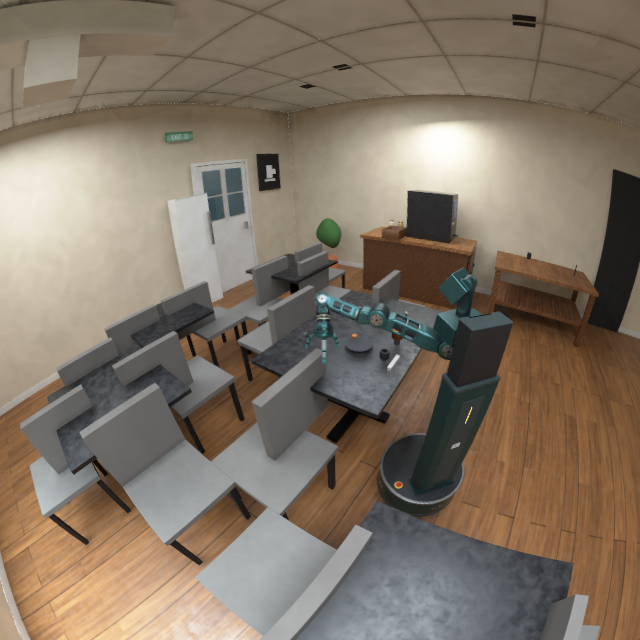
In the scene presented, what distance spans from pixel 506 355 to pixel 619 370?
1.756m

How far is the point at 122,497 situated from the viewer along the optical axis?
1.482m

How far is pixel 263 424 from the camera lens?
1262 millimetres

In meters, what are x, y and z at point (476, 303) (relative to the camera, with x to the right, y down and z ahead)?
(2.351, -0.248, 3.933)

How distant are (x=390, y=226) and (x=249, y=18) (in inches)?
130.68

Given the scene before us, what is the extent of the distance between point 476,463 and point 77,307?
4.463 m

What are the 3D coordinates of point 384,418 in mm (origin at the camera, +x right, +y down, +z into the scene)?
(506, 772, 2152)

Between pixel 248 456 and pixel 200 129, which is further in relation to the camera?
pixel 200 129

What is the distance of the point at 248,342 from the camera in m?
2.442

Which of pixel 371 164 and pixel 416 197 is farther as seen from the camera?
pixel 371 164

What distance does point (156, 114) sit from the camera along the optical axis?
9.269ft

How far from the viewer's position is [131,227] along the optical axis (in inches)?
123.94

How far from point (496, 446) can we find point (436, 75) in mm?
4013

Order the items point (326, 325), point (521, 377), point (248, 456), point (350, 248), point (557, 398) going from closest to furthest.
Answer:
point (326, 325), point (248, 456), point (557, 398), point (521, 377), point (350, 248)

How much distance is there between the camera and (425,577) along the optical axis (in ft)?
2.040

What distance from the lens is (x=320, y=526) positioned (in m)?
1.435

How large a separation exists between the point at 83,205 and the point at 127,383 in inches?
102.81

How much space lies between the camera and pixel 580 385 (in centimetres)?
215.8

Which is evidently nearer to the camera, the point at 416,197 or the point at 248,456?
the point at 248,456

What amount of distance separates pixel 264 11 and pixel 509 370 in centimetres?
386.0

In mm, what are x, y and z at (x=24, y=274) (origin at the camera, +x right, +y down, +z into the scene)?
(-3381, -521, 2061)

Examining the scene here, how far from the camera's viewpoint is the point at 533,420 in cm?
193.3

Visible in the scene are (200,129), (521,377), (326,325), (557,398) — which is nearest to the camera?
(326,325)
